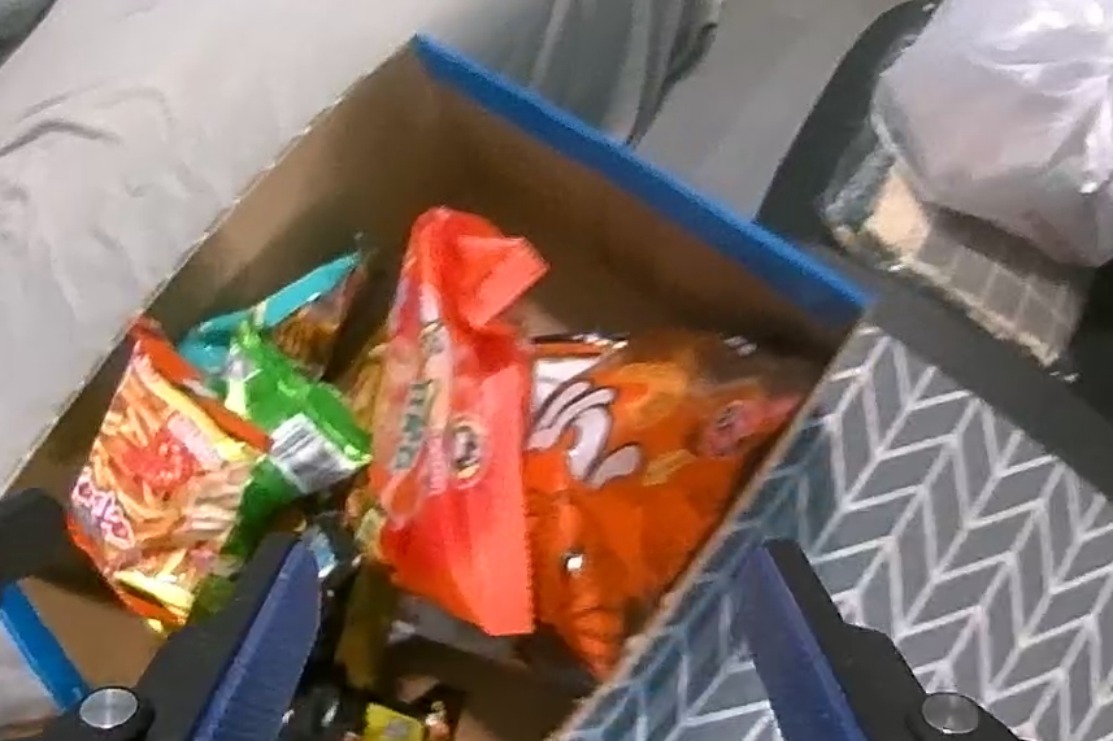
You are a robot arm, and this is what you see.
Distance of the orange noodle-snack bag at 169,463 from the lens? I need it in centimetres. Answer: About 24.0 centimetres.
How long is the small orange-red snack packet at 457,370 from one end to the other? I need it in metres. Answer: 0.130 metres end to end.
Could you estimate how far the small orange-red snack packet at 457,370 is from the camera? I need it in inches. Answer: Roughly 10.1 inches from the viewpoint.
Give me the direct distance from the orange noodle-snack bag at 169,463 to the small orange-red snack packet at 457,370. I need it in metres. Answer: They're about 0.100 metres apart.
